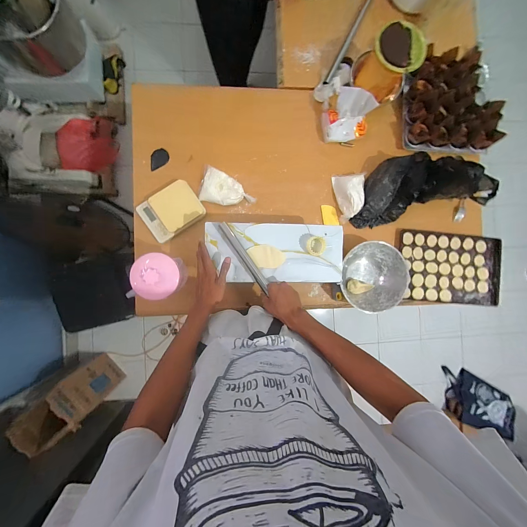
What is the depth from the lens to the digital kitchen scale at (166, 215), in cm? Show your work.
Edge pixels: (146, 227), (195, 194)
True size across the view ≈ 18.3 cm
Apparent size = √((195 − 146)² + (227 − 194)²) = 59 px
Focal length ≈ 230 px
Distance from the camera = focal length × true size / apparent size = 230 × 18.3 / 59 = 71.3 cm
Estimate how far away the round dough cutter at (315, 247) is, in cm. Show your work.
Edge pixels: (306, 246), (326, 246)
True size across the view ≈ 5.4 cm
Apparent size = 326 − 306 = 20 px
Distance from the camera = focal length × true size / apparent size = 230 × 5.4 / 20 = 62.1 cm
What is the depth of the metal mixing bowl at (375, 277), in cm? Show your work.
Edge pixels: (375, 240), (375, 313)
True size across the view ≈ 23.2 cm
Apparent size = 313 − 240 = 73 px
Distance from the camera = focal length × true size / apparent size = 230 × 23.2 / 73 = 73.1 cm
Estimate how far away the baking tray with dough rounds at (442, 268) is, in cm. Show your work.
Edge pixels: (396, 247), (501, 247)
True size across the view ≈ 36.9 cm
Apparent size = 501 − 396 = 105 px
Distance from the camera = focal length × true size / apparent size = 230 × 36.9 / 105 = 80.8 cm
